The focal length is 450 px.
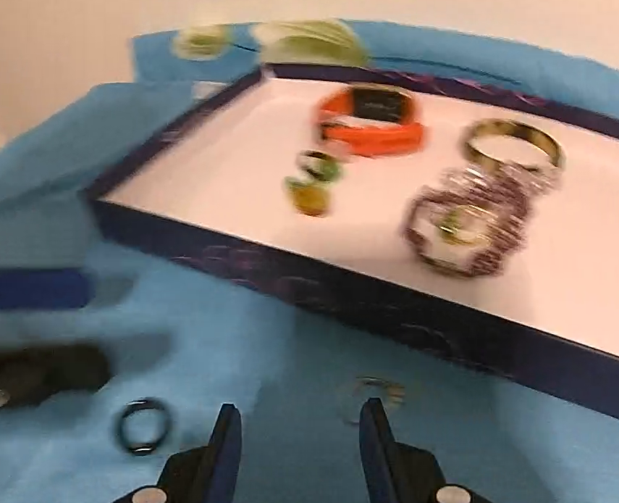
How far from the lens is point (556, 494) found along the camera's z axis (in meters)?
0.107

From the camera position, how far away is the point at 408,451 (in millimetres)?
88

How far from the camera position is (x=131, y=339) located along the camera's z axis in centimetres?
17.7

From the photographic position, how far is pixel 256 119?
31.2cm

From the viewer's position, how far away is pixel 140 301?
0.635ft

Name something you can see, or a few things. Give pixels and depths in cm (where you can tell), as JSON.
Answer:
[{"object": "orange watch", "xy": [372, 117]}, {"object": "dark ring", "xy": [145, 427]}, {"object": "silver ring", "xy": [372, 391]}, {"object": "dark blue tray", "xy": [441, 327], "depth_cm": 14.0}, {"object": "gold bangle", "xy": [513, 143]}, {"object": "purple beaded bracelet", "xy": [470, 226]}]

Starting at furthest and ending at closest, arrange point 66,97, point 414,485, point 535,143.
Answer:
1. point 66,97
2. point 535,143
3. point 414,485

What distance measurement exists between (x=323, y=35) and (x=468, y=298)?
29.5cm

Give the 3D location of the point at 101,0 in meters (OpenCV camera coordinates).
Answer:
(-0.284, -0.363, 0.504)

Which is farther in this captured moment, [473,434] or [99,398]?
[99,398]

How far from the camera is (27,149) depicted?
370 mm

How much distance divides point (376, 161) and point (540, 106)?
11.4 centimetres

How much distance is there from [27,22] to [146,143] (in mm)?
681

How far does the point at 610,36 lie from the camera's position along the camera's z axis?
0.805ft

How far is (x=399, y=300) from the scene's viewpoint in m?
0.142

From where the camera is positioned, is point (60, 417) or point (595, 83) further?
point (595, 83)

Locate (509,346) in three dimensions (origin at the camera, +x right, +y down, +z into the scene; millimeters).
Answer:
(64, 29, 128)

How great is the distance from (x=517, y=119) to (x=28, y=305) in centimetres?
28.4
